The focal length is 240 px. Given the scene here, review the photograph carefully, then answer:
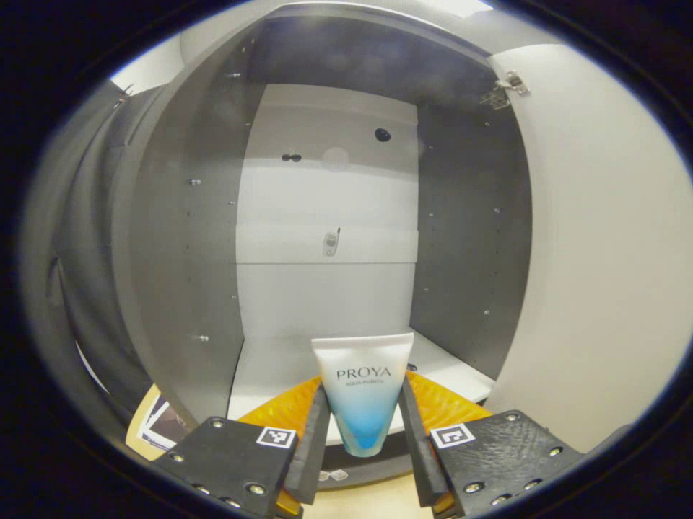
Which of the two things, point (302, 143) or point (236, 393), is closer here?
point (236, 393)

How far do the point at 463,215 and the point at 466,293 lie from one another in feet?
0.423

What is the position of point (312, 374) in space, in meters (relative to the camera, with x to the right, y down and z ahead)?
(-0.048, 0.174, 0.271)

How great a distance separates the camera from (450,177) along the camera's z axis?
1.045 feet

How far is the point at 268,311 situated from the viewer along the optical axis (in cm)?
35.3

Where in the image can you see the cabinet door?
(593,238)

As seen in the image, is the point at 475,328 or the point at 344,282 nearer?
the point at 475,328

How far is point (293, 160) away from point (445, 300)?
1.186 ft

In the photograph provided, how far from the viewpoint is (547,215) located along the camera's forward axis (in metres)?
0.165

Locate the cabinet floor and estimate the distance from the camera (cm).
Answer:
[276, 367], 28.3 cm

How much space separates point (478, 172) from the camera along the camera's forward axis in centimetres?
25.7

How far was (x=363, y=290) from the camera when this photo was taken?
1.274ft

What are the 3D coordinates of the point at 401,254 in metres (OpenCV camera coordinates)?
(0.098, -0.010, 0.401)

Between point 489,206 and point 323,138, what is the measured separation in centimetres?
29.5

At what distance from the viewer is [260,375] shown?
261mm

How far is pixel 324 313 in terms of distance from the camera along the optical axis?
37.5 cm

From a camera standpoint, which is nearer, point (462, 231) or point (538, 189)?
point (538, 189)

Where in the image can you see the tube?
(363,392)

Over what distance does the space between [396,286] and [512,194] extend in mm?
261

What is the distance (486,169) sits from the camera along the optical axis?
242 mm
